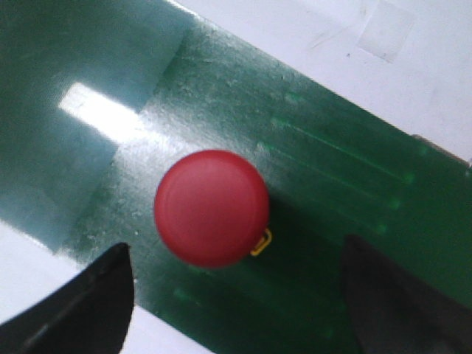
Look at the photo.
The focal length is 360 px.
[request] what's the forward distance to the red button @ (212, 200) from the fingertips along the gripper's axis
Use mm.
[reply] roughly 13 mm
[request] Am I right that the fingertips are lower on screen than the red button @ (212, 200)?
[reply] yes
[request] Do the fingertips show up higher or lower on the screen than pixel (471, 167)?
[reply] lower
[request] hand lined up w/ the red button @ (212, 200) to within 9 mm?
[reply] no
